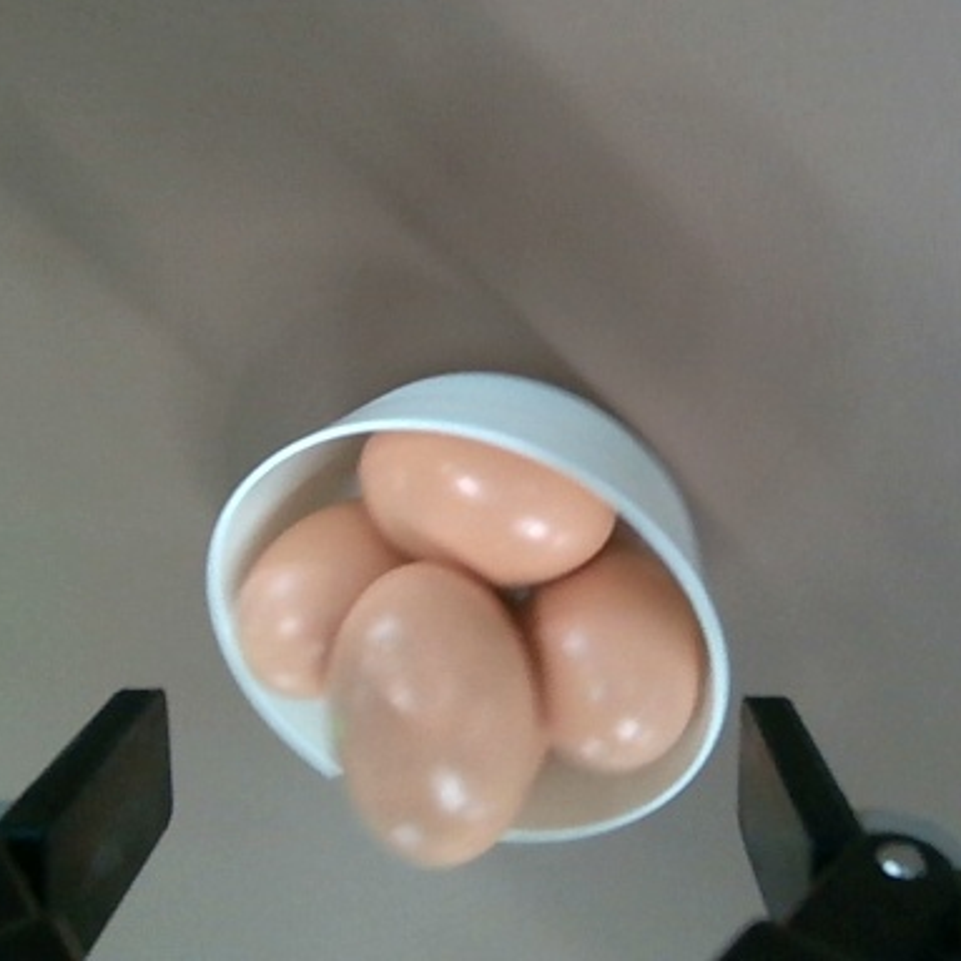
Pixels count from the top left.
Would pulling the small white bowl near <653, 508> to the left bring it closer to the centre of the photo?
yes
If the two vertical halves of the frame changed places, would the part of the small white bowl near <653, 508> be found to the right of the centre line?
no
